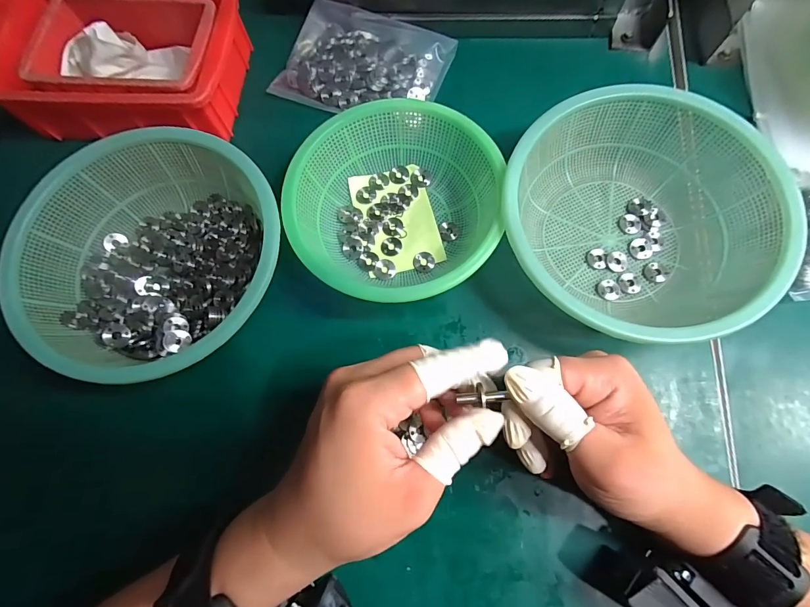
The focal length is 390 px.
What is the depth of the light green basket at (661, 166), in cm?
29.0
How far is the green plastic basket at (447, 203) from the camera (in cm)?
30.6
